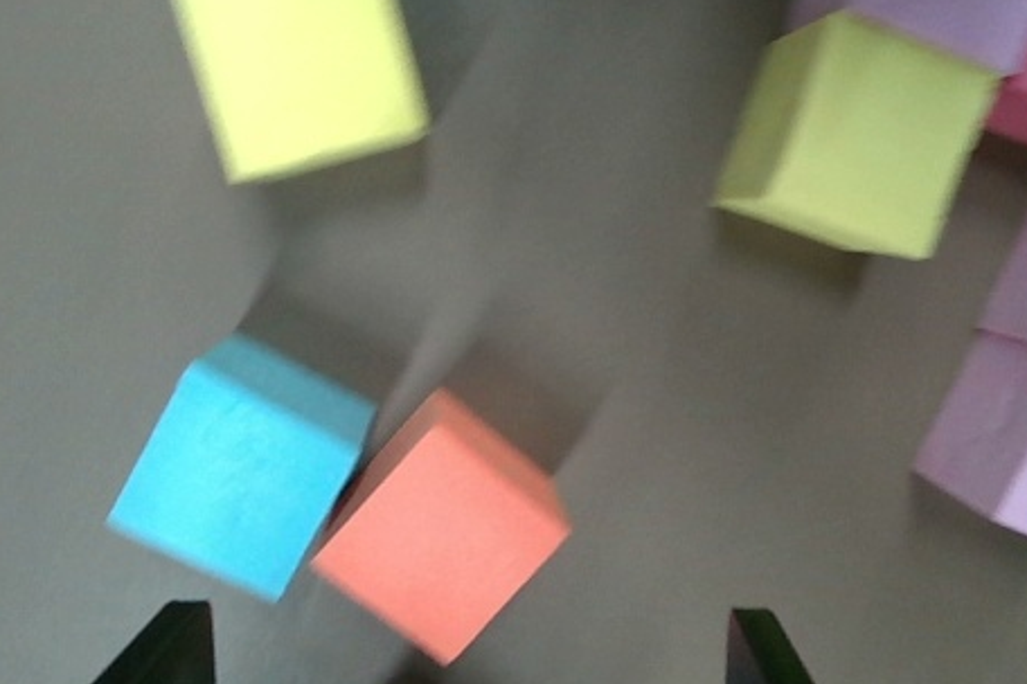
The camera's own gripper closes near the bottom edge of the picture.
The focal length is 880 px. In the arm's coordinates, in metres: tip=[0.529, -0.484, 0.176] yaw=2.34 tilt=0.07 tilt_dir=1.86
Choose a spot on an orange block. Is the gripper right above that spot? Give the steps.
Orange block: at (442, 525)
Spot straight below the gripper: (472, 468)
Offset right in the image ≈ -0.010 m
Offset up in the image ≈ -0.019 m
Image right, in the arm's axes = (cos(yaw), sin(yaw)) = (cos(2.34), sin(2.34)) = (-0.696, 0.718)
Image up, in the arm's axes = (-sin(yaw), cos(yaw)) = (-0.718, -0.696)
Move = offset right × image right + offset up × image up = -0.010 × (-0.696, 0.718) + (-0.019) × (-0.718, -0.696) = (0.021, 0.006) m
Goal = tip + move = (0.529, -0.484) + (0.021, 0.006) = (0.550, -0.478) m
Distance to move = √(0.021² + 0.006²) = 0.022 m
Lined up (within 0.02 m)? 0.022 ≥ 0.02, so no
